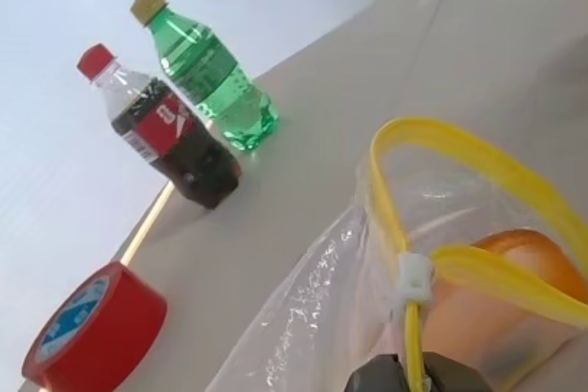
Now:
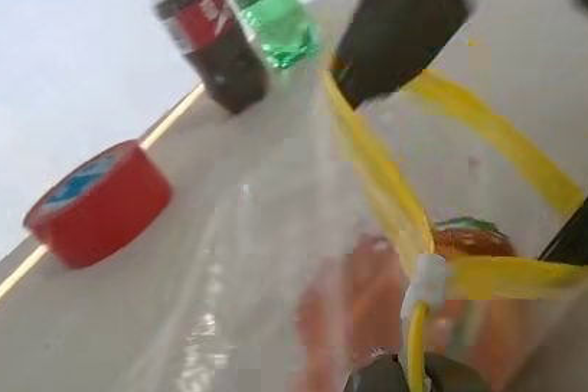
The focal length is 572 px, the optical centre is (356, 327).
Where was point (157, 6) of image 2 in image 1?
[116, 121]
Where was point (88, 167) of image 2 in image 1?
[77, 298]
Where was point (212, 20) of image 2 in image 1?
[171, 124]
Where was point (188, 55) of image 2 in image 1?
[154, 162]
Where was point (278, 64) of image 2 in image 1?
[244, 147]
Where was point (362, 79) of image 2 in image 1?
moved
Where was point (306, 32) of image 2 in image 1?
[264, 110]
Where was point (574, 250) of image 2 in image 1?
moved
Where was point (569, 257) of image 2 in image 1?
moved
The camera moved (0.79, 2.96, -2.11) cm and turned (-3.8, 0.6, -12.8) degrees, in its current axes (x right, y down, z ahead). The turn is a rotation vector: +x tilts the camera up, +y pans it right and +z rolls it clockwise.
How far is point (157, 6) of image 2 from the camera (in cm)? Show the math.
In image 1: (116, 121)
Lens distortion: too large to triangulate
Depth by eye: about 45.6 cm
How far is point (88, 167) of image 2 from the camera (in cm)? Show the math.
In image 1: (77, 298)
Lens distortion: small
Without the rotation = (77, 298) rotated by (3.8, -0.6, 12.8) degrees = (85, 197)
Parallax in y = 197 - 167 = 30 px
Pixels from centre = 197 - 327 = -130 px
Depth = (focal length * move down - pixels from centre * move ahead) / parallax = (572 * 2.96 - (-130) * (-2.11)) / 30 = (1693.12 - 274.3) / 30 = 1418.82 / 30 = 47.3 cm
